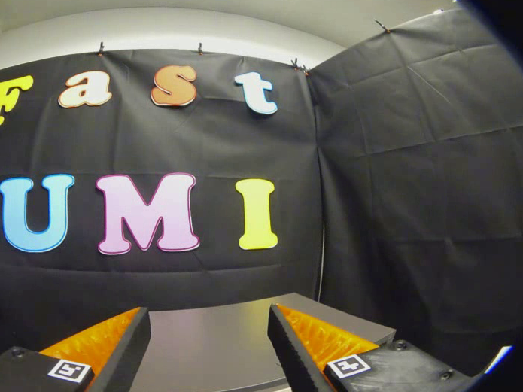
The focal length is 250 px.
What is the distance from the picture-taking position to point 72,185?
0.678 metres

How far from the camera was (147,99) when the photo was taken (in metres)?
0.882

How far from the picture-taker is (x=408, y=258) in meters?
0.706

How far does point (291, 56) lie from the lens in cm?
137.7

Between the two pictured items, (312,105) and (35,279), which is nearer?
(35,279)

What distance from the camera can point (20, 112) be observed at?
2.003ft

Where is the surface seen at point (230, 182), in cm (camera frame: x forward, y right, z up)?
(92.7, -11.5, 5.9)

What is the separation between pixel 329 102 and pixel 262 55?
1.928 ft

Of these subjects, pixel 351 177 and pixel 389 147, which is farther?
pixel 351 177

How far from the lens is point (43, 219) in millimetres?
603

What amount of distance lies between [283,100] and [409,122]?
612 mm

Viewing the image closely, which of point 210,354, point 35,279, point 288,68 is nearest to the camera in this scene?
point 210,354

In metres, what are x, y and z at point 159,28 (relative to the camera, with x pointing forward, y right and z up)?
(1.088, -0.537, 1.210)

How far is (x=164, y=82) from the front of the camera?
93.0cm

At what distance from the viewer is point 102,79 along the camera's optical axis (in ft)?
2.675

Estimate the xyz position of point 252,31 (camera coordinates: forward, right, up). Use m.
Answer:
(1.430, 0.025, 1.380)

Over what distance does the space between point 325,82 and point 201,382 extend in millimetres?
1285

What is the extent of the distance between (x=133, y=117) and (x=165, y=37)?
2.423ft

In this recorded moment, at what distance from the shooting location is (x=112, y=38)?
3.012 ft

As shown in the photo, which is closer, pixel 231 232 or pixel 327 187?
pixel 231 232

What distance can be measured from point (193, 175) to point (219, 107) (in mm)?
383

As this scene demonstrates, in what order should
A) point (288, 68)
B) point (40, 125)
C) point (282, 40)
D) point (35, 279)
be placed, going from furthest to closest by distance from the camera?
point (282, 40) > point (288, 68) > point (40, 125) > point (35, 279)

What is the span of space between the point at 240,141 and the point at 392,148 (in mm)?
598
